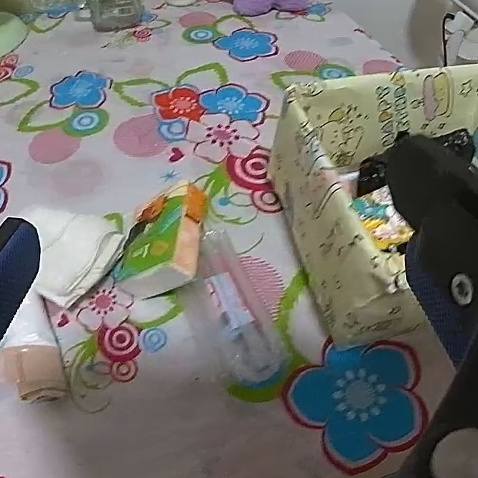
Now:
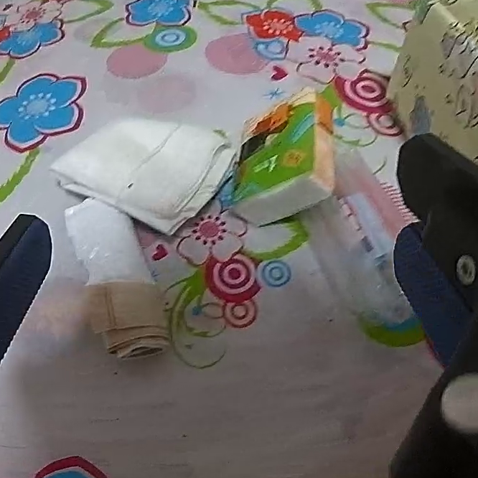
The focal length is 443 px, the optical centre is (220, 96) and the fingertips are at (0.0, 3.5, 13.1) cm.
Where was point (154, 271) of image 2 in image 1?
[57, 336]
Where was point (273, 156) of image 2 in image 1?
[147, 244]
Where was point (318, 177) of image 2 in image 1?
[178, 264]
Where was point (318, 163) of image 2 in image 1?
[178, 253]
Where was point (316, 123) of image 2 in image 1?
[183, 215]
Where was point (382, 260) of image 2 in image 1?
[238, 332]
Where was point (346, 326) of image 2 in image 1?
[209, 384]
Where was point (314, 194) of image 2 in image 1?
[179, 277]
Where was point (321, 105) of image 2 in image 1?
[191, 196]
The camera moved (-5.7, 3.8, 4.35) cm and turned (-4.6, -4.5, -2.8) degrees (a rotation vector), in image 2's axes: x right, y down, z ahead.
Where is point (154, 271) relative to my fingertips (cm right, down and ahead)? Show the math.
Same point in image 1: (57, 336)
Lens distortion: too large to triangulate
Depth by eye ≈ 21.8 cm
Right of the camera ≈ -3.5 cm
Down from the camera ≈ 9.2 cm
From the fingertips = (right, down, depth) - fingertips = (-3.5, 9.2, 21.8) - (0.0, 3.5, 13.1) = (-3.5, 5.7, 8.7) cm
Between the fingers? no
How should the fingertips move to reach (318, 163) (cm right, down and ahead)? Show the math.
Same point in image 1: (178, 253)
Lens distortion: small
With the camera's turn undone = (178, 253) rotated by (4.6, 4.5, 2.8) degrees = (207, 212)
Shift in x = 207 - 318 = -111 px
Pixels from centre = 207 - 220 = -13 px
Depth = (focal length · move right - pixels from centre · move ahead) / shift = (443 · (-5.7) - (-13) · 4.35) / (-111) = (-2525.1 - (-56.55)) / (-111) = -2468.55 / (-111) = 22.2 cm
Right of the camera ≈ 5.1 cm
Down from the camera ≈ 3.5 cm
From the fingertips = (right, down, depth) - fingertips = (5.1, 3.5, 22.2) - (0.0, 3.5, 13.1) = (5.1, 0.0, 9.1) cm
Between the fingers? no
